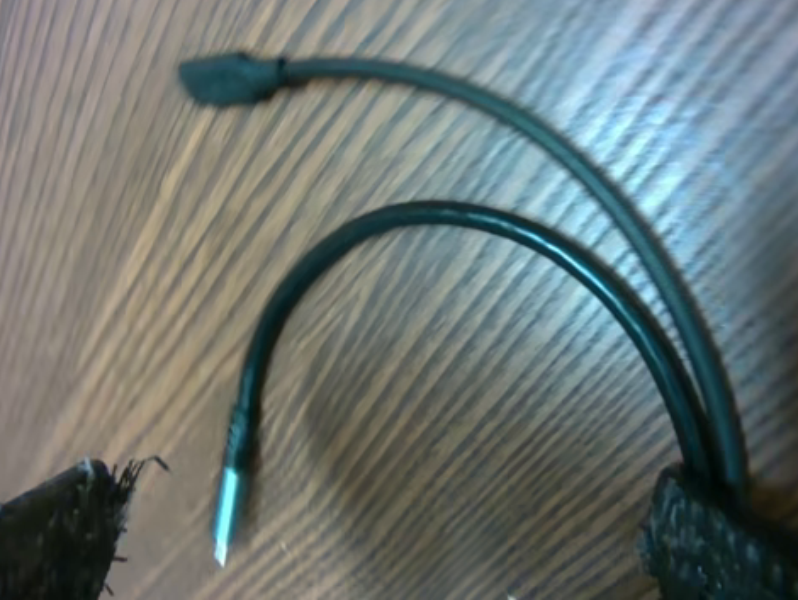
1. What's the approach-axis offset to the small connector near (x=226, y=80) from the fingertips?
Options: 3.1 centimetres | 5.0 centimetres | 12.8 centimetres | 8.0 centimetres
8.0 centimetres
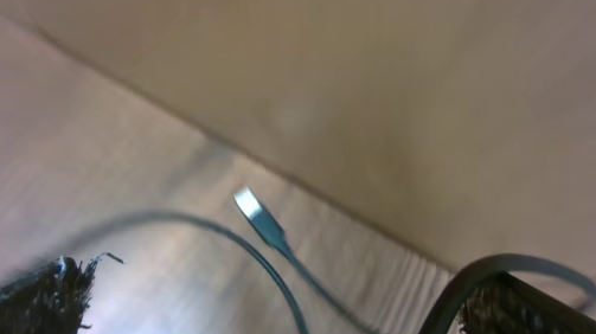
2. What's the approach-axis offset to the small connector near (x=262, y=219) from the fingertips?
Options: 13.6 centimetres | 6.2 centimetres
13.6 centimetres
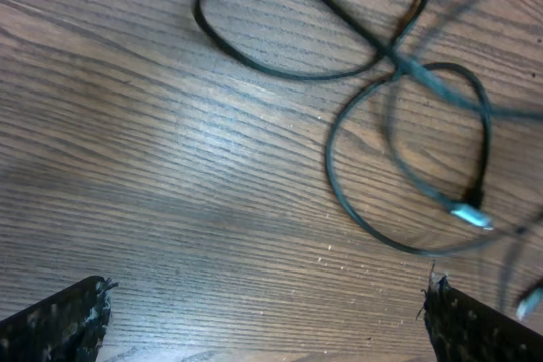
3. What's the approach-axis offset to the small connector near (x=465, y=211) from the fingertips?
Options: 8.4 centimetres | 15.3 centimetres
15.3 centimetres
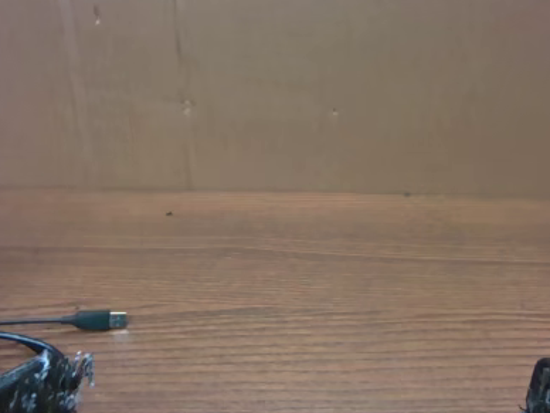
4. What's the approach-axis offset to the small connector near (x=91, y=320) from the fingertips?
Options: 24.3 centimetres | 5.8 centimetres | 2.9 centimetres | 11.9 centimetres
24.3 centimetres
